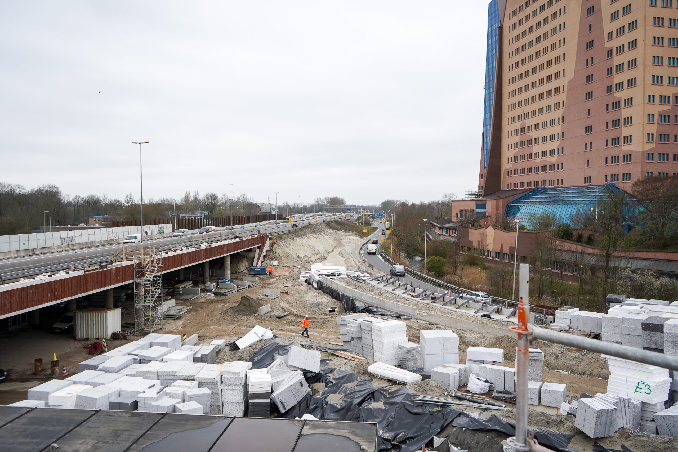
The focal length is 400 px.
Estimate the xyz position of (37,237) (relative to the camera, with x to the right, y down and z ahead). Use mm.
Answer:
(-26894, 1039, 35500)

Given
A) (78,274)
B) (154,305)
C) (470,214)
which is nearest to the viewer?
(78,274)

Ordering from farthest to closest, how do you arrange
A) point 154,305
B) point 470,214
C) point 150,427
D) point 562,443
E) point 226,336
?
point 470,214 > point 154,305 > point 226,336 > point 562,443 > point 150,427

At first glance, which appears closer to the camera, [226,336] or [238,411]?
[238,411]

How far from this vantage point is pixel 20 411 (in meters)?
7.56

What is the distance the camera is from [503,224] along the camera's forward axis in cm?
5978

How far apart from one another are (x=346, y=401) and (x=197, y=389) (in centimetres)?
461

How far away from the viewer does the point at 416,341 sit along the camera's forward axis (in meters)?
23.0

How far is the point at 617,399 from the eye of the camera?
10.4 meters

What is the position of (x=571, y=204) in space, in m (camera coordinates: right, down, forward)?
(31.75, -2.89, 54.25)

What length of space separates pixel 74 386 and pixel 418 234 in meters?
61.4

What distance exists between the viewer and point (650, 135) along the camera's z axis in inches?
1860

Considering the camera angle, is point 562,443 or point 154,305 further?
point 154,305

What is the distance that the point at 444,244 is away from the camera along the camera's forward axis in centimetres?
5562

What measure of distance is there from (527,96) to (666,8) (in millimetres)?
23382

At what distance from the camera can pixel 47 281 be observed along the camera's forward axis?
18.0 metres

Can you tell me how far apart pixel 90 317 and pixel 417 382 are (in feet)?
61.4

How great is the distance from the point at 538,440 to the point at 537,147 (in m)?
66.2

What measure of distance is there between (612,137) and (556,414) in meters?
52.1

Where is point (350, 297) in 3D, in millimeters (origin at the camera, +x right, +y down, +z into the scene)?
(888, 5664, 31406)

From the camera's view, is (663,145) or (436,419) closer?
(436,419)

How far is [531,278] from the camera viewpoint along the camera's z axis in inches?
1553

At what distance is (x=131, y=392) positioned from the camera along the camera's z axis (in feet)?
37.6
